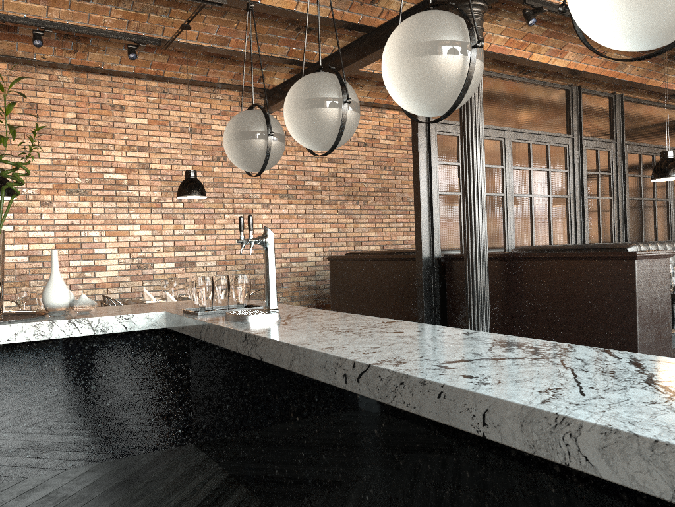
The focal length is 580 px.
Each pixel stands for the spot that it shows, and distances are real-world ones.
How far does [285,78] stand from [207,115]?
1.19 m

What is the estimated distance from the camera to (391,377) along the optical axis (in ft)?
5.33

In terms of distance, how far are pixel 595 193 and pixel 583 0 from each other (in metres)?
6.43

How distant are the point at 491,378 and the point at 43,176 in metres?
6.85

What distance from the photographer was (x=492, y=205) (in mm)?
6235

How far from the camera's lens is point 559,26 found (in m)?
6.66

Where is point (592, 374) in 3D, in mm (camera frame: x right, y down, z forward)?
(648, 308, 1486)

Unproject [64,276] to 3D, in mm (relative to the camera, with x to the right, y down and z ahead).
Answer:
(-3296, 275, 7069)

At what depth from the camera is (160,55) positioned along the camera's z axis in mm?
7056

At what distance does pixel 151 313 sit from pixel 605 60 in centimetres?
691

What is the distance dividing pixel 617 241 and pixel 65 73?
7.13 m

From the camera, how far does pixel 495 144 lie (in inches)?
247

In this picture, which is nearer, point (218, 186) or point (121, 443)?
point (121, 443)

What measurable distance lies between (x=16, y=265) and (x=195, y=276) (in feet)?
14.6

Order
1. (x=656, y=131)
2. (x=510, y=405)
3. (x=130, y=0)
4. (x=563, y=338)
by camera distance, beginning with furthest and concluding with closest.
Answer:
(x=656, y=131), (x=130, y=0), (x=563, y=338), (x=510, y=405)

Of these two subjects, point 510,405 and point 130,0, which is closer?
point 510,405

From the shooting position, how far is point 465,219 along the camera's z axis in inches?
196

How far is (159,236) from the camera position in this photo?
7671mm

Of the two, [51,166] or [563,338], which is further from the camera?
[51,166]

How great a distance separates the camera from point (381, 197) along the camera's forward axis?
377 inches

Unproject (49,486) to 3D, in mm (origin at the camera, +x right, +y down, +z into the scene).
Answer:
(-1568, 1270, 3186)

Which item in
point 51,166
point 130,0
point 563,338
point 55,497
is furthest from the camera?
point 51,166

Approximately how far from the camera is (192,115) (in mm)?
7926
